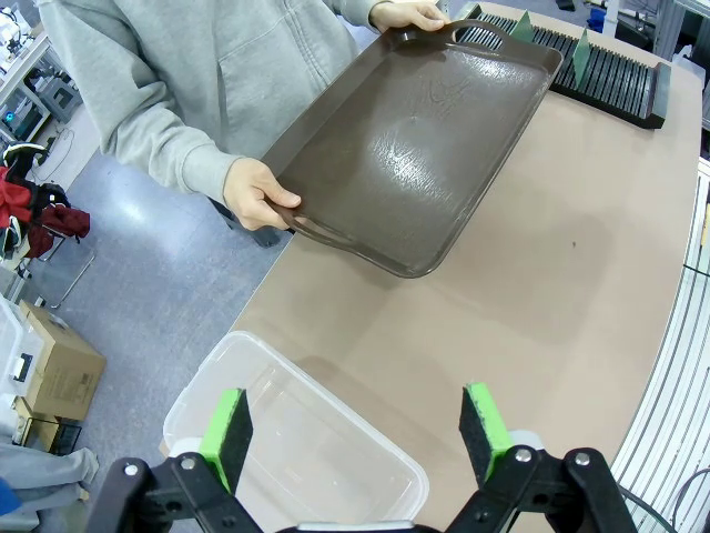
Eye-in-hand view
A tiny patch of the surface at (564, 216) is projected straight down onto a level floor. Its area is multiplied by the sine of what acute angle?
90 deg
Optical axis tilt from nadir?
27 deg
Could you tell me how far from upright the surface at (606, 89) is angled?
89 deg
